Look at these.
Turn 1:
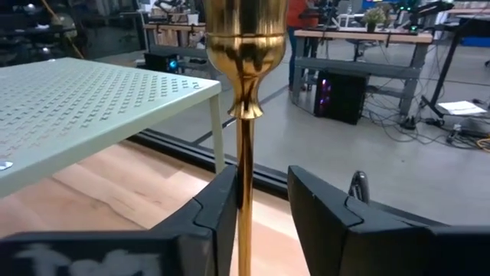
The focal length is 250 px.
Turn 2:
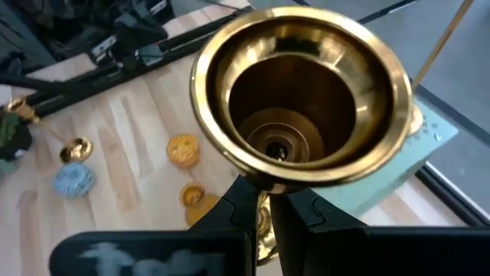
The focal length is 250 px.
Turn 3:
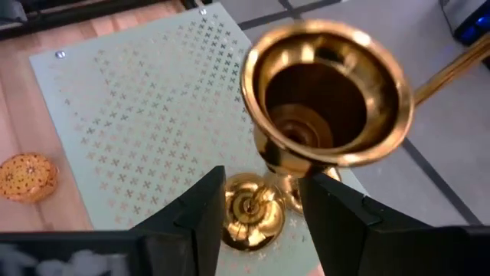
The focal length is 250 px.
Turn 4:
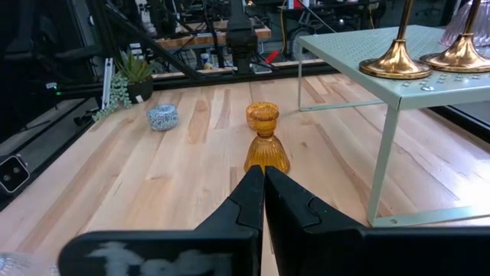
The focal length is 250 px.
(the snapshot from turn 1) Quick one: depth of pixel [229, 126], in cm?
255.8 centimeters
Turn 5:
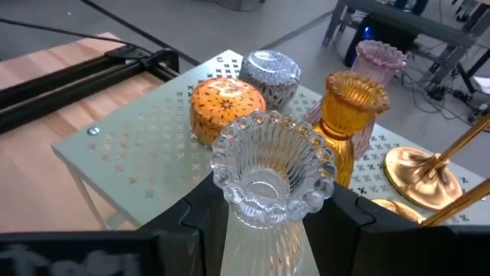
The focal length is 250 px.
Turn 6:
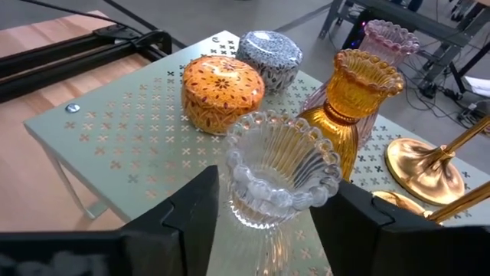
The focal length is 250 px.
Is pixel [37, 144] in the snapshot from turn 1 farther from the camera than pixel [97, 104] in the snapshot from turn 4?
no
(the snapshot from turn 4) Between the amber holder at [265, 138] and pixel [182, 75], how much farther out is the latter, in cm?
42.0 centimeters
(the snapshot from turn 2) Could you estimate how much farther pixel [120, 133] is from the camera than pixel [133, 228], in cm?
11.8 centimeters
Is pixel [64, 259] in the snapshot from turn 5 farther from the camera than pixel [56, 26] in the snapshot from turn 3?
no
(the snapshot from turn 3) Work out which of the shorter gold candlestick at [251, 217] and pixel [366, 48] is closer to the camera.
pixel [366, 48]
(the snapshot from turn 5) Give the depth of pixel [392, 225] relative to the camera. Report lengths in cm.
6.0 centimeters
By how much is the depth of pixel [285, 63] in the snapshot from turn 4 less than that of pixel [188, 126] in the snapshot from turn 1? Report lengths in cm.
174.9 centimeters
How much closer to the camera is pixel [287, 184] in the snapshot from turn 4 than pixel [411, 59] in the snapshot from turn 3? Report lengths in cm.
177.5 centimeters
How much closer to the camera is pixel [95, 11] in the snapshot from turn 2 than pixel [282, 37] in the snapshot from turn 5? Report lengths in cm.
249.2 centimeters
